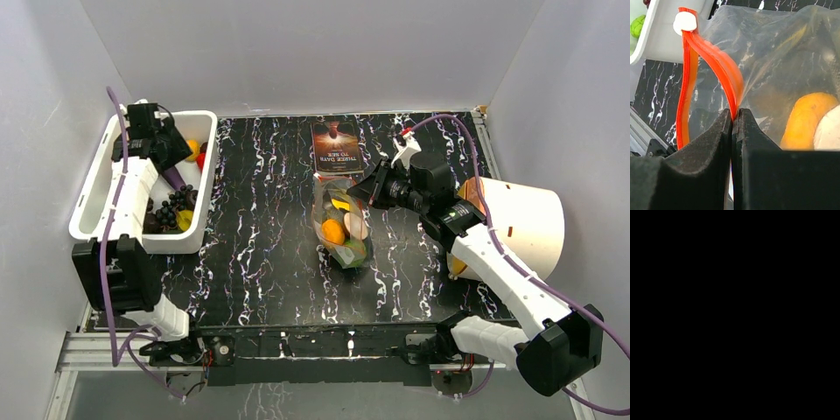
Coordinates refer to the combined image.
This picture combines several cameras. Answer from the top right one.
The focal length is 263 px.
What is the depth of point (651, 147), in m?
0.656
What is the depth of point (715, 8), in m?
0.564
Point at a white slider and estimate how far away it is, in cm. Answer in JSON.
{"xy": [686, 23], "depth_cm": 17.5}
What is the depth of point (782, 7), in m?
0.446
